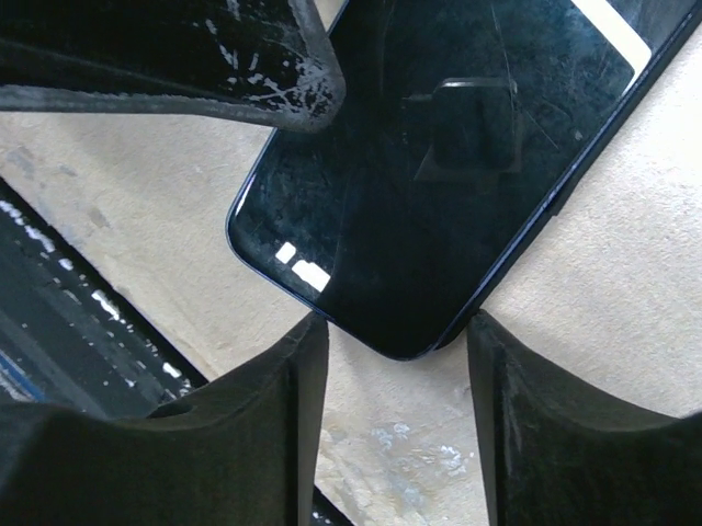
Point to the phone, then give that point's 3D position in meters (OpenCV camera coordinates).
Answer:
[423, 197], at (0.021, -0.019, 0.137)

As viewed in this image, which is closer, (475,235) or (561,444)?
(561,444)

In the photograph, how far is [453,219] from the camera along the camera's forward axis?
0.14 meters

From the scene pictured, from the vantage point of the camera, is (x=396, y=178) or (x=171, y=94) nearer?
(x=171, y=94)

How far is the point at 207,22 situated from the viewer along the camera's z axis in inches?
3.10

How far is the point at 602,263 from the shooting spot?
0.13m

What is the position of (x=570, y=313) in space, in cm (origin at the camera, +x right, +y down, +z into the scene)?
(6.7, 1.6, 13.8)

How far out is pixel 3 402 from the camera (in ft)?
0.72

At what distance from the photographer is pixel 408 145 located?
0.14m

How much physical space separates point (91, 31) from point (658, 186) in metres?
0.13

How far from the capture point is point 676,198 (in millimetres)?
121

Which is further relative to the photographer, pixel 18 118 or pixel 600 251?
pixel 18 118

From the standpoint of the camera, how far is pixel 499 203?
5.17 inches

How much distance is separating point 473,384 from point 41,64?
116 mm

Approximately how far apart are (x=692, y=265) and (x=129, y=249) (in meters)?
0.19

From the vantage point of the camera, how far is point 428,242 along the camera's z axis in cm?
14.0

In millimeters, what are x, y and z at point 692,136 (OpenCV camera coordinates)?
(90, -34, 116)

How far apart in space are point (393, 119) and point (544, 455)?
99mm
